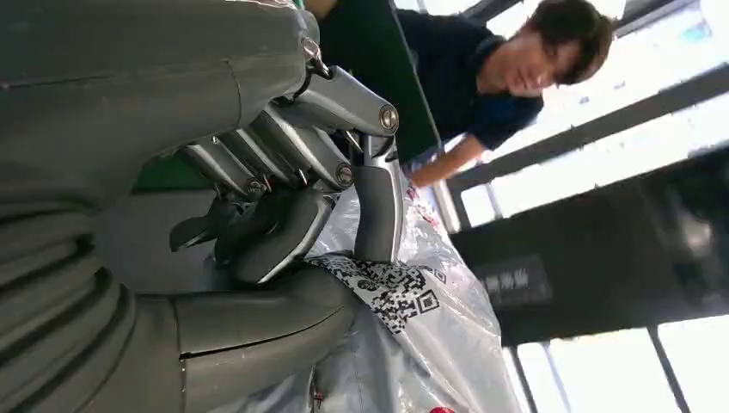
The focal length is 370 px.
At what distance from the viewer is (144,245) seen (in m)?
0.352

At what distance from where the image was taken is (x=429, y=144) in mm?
540

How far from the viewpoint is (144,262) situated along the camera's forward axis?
0.346m

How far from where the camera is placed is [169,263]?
0.363 meters

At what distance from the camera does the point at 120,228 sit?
13.43 inches

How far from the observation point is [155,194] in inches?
14.97

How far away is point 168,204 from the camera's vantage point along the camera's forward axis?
38.8cm
